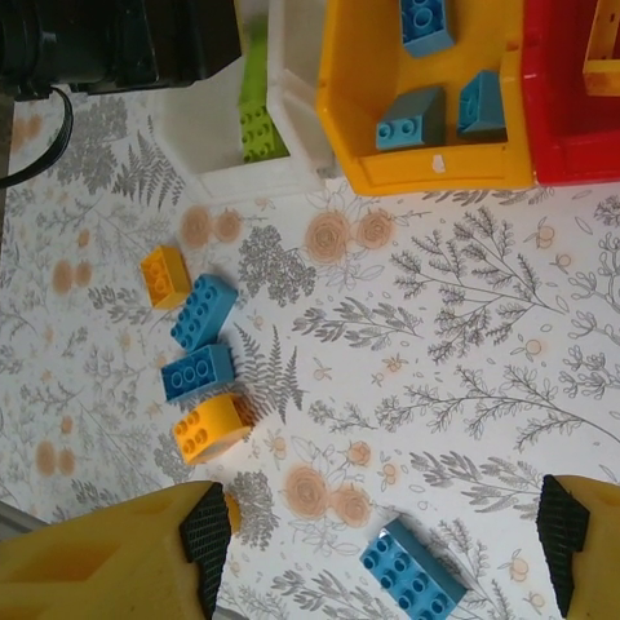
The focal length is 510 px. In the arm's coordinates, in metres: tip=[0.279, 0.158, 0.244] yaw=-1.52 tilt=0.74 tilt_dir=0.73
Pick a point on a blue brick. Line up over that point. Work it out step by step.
Blue brick: at (406, 571)
Where the gripper would land: (577, 406)
Error right in the picture ≈ -0.106 m
Error up in the picture ≈ -0.105 m
Picture right, in the arm's axes = (cos(yaw), sin(yaw)) = (cos(-1.52), sin(-1.52)) = (0.051, -0.999)
Picture up, in the arm's axes = (-sin(yaw), cos(yaw)) = (0.999, 0.051)
Move = error right × picture right + error up × picture up = -0.106 × (0.051, -0.999) + (-0.105) × (0.999, 0.051) = (-0.110, 0.101) m
Goal = tip + move = (0.279, 0.158) + (-0.110, 0.101) = (0.169, 0.259) m
Length of the move = √((-0.110)² + 0.101²) = 0.149 m
Lined up before the move (within 0.02 m)? 0.149 ≥ 0.02, so no
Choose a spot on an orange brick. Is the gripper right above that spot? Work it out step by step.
Orange brick: at (212, 426)
Where the gripper would land: (577, 406)
Error right in the picture ≈ -0.256 m
Error up in the picture ≈ -0.018 m
Picture right, in the arm's axes = (cos(yaw), sin(yaw)) = (cos(-1.52), sin(-1.52)) = (0.051, -0.999)
Picture up, in the arm's axes = (-sin(yaw), cos(yaw)) = (0.999, 0.051)
Move = error right × picture right + error up × picture up = -0.256 × (0.051, -0.999) + (-0.018) × (0.999, 0.051) = (-0.031, 0.255) m
Goal = tip + move = (0.279, 0.158) + (-0.031, 0.255) = (0.248, 0.413) m
Length of the move = √((-0.031)² + 0.255²) = 0.257 m
Lined up (within 0.02 m)? 0.257 ≥ 0.02, so no
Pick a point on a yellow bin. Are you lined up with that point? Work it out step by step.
Yellow bin: at (348, 129)
Where the gripper would land: (577, 406)
Error right in the picture ≈ -0.113 m
Error up in the picture ≈ 0.171 m
Picture right, in the arm's axes = (cos(yaw), sin(yaw)) = (cos(-1.52), sin(-1.52)) = (0.051, -0.999)
Picture up, in the arm's axes = (-sin(yaw), cos(yaw)) = (0.999, 0.051)
Move = error right × picture right + error up × picture up = -0.113 × (0.051, -0.999) + 0.171 × (0.999, 0.051) = (0.165, 0.122) m
Goal = tip + move = (0.279, 0.158) + (0.165, 0.122) = (0.444, 0.280) m
Length of the move = √(0.165² + 0.122²) = 0.205 m
Lined up (within 0.02 m)? 0.205 ≥ 0.02, so no
